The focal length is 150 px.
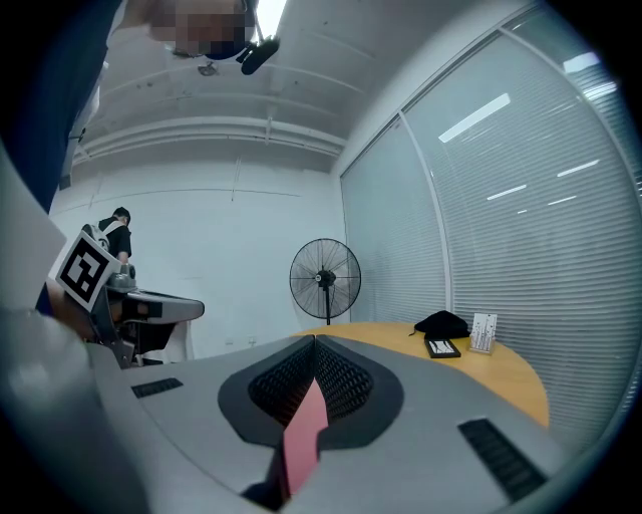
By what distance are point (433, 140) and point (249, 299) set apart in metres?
2.016

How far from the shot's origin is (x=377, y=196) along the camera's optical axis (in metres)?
1.218

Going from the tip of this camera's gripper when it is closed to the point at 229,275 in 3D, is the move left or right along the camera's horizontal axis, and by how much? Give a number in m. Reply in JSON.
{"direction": "left", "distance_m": 0.919}

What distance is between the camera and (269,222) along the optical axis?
1.627 meters

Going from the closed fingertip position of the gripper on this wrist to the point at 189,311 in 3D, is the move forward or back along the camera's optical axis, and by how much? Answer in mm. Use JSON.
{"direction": "forward", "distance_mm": 53}

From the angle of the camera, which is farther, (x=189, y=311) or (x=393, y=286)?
(x=393, y=286)

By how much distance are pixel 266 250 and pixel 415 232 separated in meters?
1.390

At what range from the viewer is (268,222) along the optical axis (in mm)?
1623

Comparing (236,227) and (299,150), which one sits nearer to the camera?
(236,227)

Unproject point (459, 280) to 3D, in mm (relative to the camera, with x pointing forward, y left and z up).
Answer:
(635, -742, -108)

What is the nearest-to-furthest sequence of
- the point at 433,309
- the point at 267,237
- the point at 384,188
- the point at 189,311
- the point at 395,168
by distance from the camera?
the point at 189,311
the point at 433,309
the point at 395,168
the point at 384,188
the point at 267,237

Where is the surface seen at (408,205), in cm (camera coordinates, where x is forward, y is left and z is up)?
(94.2, -61.9, 38.5)

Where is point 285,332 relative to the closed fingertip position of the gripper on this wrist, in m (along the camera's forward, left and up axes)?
(1.418, 0.369, -0.728)

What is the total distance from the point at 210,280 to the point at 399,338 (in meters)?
1.647

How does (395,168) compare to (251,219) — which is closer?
(395,168)

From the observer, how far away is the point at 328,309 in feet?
4.524

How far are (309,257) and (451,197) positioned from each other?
1.194 metres

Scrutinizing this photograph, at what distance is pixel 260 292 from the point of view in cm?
149.6

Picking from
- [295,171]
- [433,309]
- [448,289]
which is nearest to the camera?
[448,289]

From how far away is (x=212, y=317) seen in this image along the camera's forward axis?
128.3 centimetres

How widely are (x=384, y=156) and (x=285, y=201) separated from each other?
1.174m

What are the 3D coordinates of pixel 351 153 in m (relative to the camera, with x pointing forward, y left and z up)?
(1.512, -0.359, 1.230)

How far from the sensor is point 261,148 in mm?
1703

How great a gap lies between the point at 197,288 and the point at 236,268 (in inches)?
18.08

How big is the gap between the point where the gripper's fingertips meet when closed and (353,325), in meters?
0.854

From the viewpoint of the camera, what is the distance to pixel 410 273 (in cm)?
94.4

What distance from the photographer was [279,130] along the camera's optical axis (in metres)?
1.334
